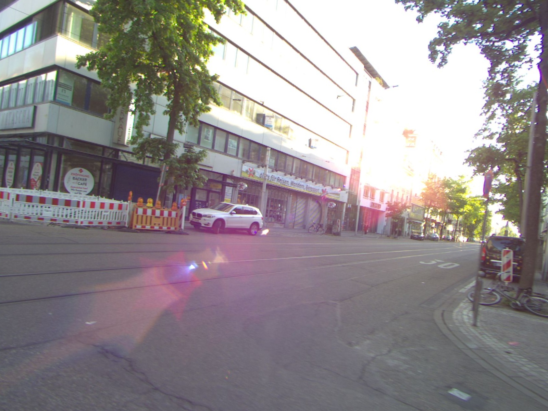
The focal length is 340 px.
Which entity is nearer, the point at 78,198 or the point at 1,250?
the point at 1,250

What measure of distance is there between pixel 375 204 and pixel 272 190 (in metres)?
23.9

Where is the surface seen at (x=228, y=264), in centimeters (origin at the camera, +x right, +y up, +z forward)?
(-119, -151, 908)

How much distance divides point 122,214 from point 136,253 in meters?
6.54

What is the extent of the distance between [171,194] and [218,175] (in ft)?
26.2

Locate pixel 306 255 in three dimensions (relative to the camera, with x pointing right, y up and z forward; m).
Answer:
(1.28, -1.88, 13.13)

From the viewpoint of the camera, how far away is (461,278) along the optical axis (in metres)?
12.3

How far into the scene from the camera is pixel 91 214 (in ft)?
53.3

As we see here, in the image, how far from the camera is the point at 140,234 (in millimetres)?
14380

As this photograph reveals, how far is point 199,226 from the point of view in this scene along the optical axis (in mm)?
18570

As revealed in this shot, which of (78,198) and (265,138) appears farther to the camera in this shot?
(265,138)

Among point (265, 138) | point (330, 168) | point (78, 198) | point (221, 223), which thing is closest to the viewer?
point (78, 198)

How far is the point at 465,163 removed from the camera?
23.4 m

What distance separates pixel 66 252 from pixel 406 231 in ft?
209

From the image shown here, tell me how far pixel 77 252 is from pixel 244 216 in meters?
12.3

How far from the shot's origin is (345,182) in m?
41.2

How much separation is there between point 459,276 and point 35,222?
17.4 m

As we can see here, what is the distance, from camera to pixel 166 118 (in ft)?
69.7

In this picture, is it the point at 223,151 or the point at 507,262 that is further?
the point at 223,151

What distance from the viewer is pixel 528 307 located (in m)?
7.21

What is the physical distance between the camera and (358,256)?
15232 mm

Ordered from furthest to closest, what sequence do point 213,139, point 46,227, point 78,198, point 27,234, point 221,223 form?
point 213,139 > point 221,223 > point 78,198 > point 46,227 > point 27,234

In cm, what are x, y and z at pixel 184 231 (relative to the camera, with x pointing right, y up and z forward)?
(-457, -129, 1778)
